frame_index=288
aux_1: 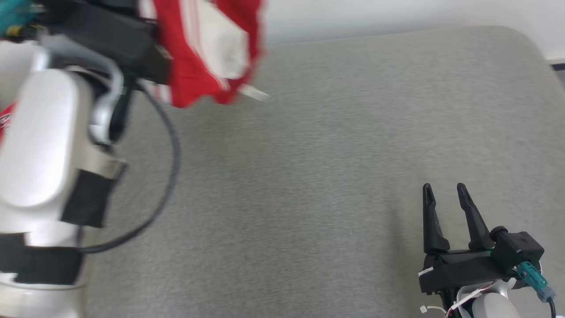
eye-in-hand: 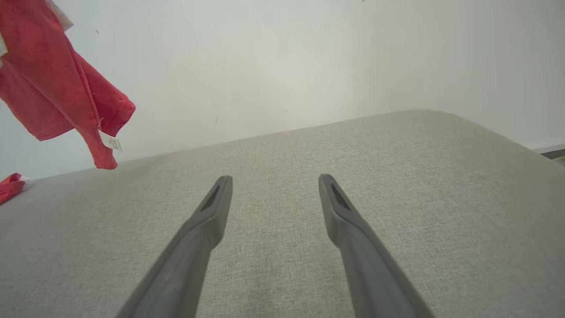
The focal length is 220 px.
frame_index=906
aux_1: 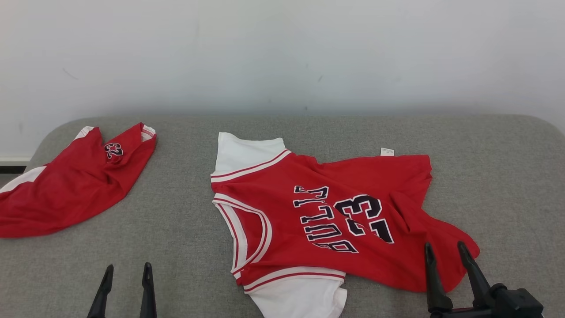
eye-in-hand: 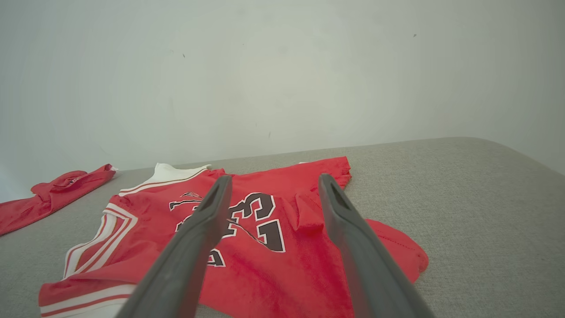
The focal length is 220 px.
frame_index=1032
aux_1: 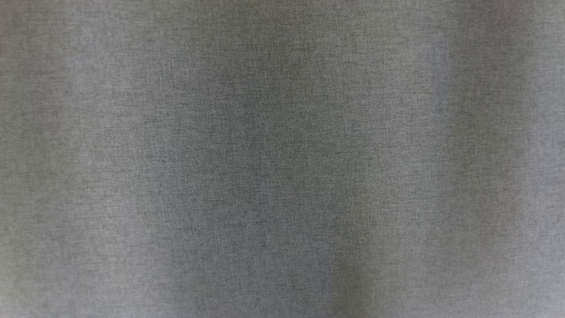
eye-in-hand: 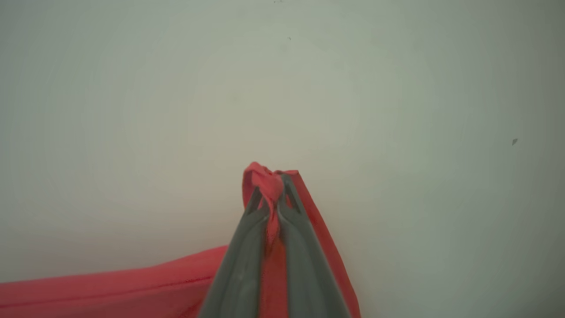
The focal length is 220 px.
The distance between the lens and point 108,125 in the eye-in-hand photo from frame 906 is 68.6 centimetres.
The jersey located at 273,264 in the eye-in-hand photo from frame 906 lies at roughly 19.9 centimetres from the camera.
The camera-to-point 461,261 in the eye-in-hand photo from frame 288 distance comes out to 15.9 centimetres.
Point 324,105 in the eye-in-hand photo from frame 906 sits 58.5 centimetres from the camera.
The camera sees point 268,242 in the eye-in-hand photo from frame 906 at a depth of 24.5 centimetres.
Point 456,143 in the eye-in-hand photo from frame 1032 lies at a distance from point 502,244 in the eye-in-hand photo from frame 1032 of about 15.1 centimetres.
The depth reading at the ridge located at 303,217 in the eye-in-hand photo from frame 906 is 22.3 centimetres.
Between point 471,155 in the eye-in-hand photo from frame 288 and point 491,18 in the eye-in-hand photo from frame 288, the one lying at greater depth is point 491,18 in the eye-in-hand photo from frame 288.
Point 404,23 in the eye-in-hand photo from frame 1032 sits 22.6 centimetres from the camera.
